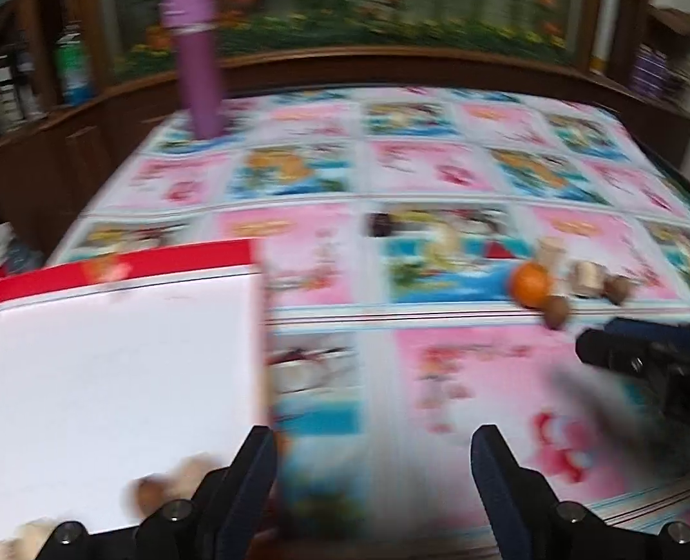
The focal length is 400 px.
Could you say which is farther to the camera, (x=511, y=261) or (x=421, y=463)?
(x=511, y=261)

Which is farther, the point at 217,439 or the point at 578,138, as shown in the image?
the point at 578,138

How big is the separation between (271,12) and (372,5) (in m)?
0.338

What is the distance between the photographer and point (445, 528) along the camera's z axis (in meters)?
0.149

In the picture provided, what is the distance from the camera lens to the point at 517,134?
50.6 cm

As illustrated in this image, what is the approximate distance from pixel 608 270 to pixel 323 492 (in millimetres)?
286

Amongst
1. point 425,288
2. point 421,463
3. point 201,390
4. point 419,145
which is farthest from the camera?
point 419,145

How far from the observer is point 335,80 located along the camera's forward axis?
120.3 cm

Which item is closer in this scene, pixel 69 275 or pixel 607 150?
pixel 69 275

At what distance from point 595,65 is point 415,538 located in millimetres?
1844

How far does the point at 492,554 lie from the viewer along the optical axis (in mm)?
136

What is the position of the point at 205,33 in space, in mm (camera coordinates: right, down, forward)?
(-184, -326, 420)

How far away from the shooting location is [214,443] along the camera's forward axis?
0.181m

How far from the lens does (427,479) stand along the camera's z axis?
0.551ft

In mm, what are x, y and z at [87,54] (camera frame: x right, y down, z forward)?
(-906, -829, 1004)

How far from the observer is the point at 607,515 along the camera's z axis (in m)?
0.139

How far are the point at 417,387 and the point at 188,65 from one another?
0.489m

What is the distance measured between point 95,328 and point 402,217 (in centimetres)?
25.9

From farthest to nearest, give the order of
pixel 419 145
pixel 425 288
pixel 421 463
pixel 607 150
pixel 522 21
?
pixel 522 21 > pixel 607 150 > pixel 419 145 > pixel 425 288 > pixel 421 463

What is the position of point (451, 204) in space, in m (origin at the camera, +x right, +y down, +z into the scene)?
(0.095, -0.071, 0.348)

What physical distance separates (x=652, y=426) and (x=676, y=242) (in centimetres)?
26.6

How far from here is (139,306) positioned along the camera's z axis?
0.256m

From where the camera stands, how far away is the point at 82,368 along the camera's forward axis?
8.39 inches
